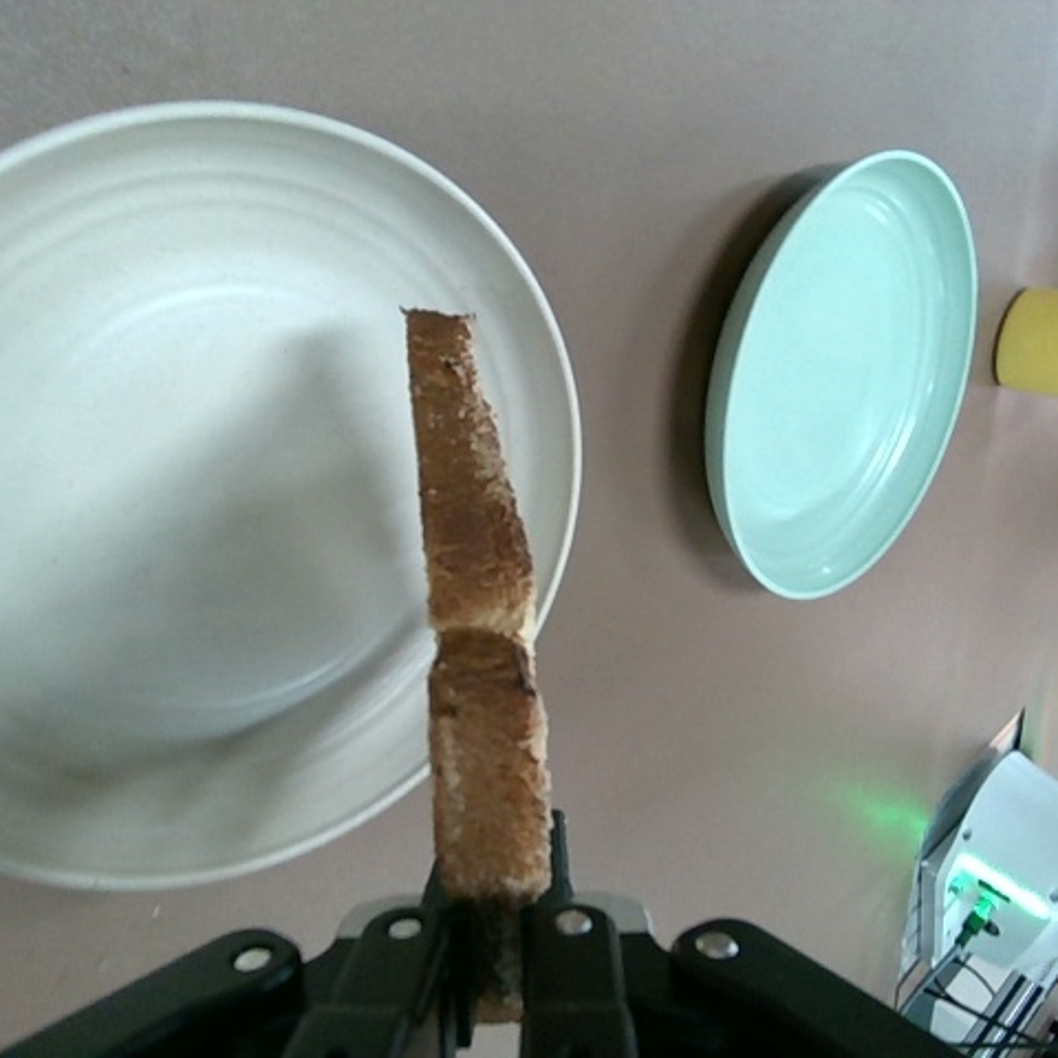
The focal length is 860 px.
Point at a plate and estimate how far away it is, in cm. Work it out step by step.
Location: (142, 638)
Endpoints: (214, 104), (214, 878)
Size in pixels = 878 - 104 = 774 px
Actual size ≈ 19.5 cm
Depth = focal length * actual size / size in pixels = 860 * 19.5 / 774 = 21.7 cm
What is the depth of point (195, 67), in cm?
19.6
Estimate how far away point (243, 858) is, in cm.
24.4
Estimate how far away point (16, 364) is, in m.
0.18
